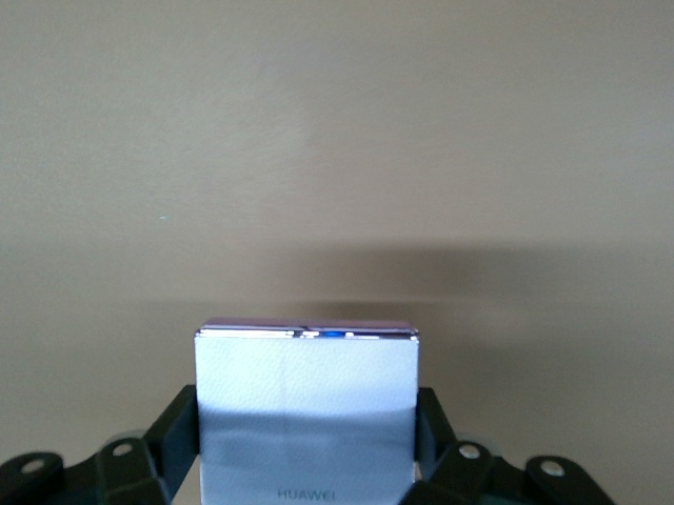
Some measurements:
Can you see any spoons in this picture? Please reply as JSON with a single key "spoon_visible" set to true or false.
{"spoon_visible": false}
Depth of the point at (24,45) from the viewer in inches? Number only.
8.6
Tell me if the phone at (306,404) is nearer to the camera than 2.3 in.
no
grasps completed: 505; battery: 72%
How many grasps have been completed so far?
So far, 505 grasps have been completed.
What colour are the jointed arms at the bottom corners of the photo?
The jointed arms are black.
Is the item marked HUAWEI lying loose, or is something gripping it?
Gripped between two jaws
how about the point at (542,284), is it farther than 20 in from the camera
no
